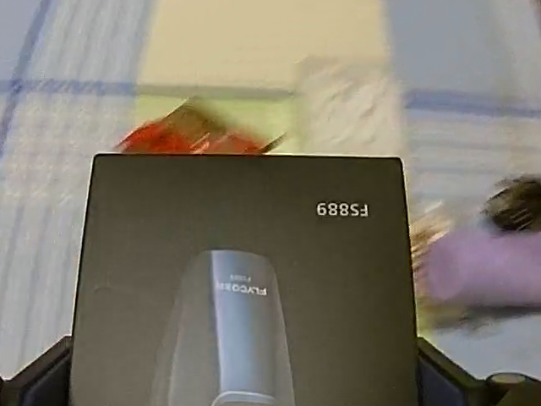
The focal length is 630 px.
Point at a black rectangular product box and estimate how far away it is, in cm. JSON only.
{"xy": [244, 373], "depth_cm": 12.2}
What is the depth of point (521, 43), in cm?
38.4
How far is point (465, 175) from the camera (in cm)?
32.6
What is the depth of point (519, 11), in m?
0.401
